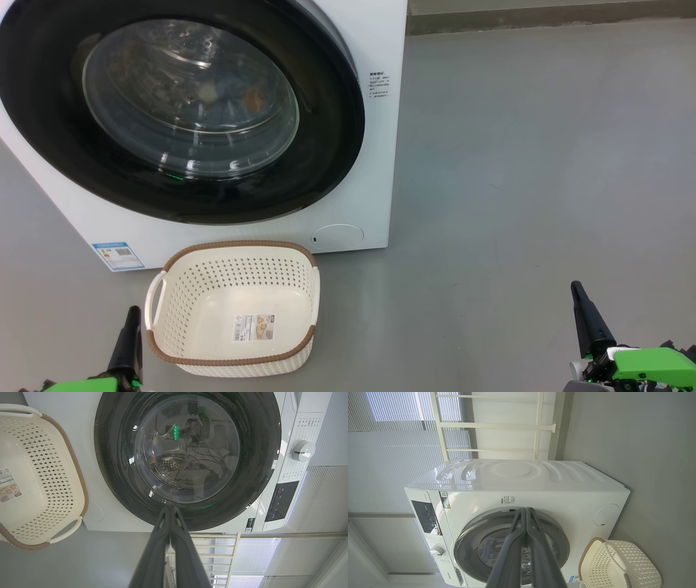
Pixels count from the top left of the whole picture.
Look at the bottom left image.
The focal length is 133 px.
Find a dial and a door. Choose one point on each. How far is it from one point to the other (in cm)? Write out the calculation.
Dial: at (303, 450), depth ≈ 31.2 cm
Door: at (258, 459), depth ≈ 30.7 cm
Difference across the image ≈ 12.3 cm
Depth difference = 31.2 - 30.7 = 0.5 cm
Straight-line distance = √(difference across the image² + depth difference²) = √(12.3² + 0.5²) = 12.3 cm
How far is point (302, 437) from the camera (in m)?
0.311
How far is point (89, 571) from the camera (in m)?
0.560
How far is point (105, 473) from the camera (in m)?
0.360
